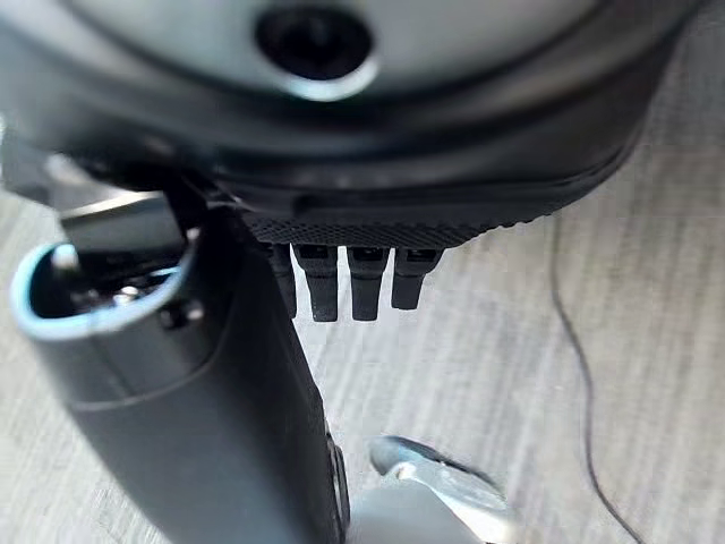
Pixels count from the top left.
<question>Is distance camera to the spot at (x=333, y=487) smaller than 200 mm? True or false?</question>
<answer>true</answer>
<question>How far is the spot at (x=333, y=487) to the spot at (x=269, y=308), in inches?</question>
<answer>2.3 in</answer>
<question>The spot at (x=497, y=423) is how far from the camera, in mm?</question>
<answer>588 mm</answer>
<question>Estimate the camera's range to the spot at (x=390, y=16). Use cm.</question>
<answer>3.9 cm</answer>
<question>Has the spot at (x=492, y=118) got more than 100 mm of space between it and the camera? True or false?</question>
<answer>false</answer>
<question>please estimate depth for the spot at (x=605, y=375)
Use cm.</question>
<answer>54.6 cm</answer>
